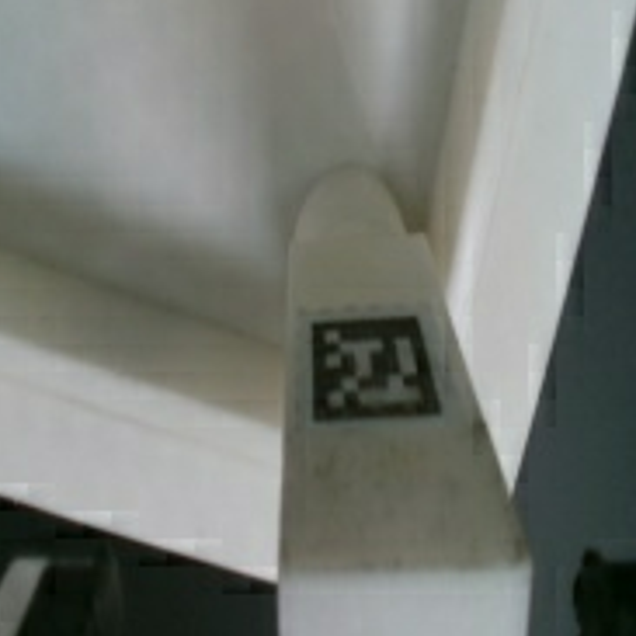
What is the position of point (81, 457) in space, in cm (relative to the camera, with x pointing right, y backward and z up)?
(-6.1, -14.2, -2.0)

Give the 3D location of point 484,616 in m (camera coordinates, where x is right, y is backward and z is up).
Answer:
(0.021, -0.070, -0.021)

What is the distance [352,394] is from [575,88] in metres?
0.07

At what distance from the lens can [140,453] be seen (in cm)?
14.2

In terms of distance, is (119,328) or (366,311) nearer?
(366,311)

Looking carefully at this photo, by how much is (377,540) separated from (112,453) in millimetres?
92

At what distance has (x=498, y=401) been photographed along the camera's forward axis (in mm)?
139

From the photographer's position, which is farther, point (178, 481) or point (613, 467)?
point (613, 467)

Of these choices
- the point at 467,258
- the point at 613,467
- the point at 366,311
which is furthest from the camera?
the point at 613,467

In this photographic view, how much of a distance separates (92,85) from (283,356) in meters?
0.07

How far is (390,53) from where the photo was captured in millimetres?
143

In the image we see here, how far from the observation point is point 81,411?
0.14m

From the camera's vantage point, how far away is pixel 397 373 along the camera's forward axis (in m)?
0.10

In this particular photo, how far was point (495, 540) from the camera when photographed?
0.233 feet

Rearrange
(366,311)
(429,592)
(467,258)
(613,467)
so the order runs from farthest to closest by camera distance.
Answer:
(613,467), (467,258), (366,311), (429,592)

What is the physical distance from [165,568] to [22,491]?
53 millimetres

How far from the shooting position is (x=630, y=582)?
7.8 centimetres

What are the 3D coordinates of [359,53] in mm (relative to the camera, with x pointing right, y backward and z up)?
(11, -143, 39)

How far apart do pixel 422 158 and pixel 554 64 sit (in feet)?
0.13

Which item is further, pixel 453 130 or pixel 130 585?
pixel 130 585

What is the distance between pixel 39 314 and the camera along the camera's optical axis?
14.2 cm

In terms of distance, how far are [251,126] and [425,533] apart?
0.09 metres

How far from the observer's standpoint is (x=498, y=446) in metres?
0.14
